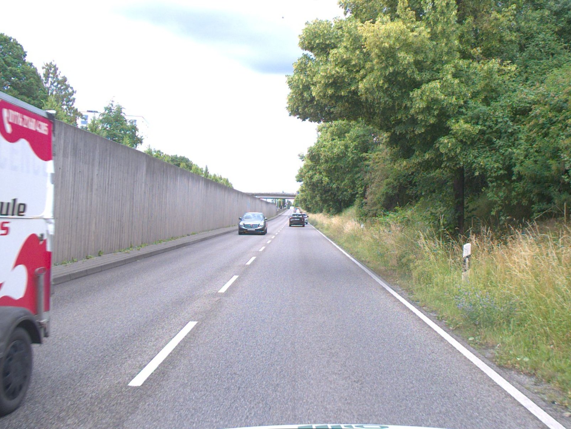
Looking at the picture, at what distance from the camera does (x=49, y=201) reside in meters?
5.57

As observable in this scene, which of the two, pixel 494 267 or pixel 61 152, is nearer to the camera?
pixel 61 152

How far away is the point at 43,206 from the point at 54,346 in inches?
47.7

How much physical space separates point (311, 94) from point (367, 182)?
61.5ft

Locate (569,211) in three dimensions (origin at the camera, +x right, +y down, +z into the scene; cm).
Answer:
(569, -5, 1127)

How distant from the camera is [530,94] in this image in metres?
12.2

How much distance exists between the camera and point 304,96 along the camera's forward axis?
51.8 ft

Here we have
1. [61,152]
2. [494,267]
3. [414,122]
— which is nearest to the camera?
[61,152]

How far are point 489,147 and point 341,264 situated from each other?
254 inches

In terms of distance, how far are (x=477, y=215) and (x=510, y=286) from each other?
9.52 metres

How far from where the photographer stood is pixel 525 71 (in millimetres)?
13711

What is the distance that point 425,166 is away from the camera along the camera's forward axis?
14.1 metres

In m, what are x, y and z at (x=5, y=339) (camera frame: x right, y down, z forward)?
(-2.05, 0.87, 4.32)

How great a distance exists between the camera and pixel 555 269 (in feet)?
23.9

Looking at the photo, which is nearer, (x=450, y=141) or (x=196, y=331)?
(x=196, y=331)

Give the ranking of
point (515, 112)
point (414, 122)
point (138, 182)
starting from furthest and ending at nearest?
1. point (138, 182)
2. point (414, 122)
3. point (515, 112)

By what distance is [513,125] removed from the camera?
1211 centimetres

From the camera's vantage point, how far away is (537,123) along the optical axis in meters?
11.6

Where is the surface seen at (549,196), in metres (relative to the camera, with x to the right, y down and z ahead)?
(5.59, -0.35, 11.98)

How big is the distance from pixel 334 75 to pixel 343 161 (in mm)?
19989

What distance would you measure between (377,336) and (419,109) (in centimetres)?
654

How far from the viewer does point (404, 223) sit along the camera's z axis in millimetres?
21736

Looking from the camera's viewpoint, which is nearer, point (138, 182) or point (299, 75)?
point (299, 75)
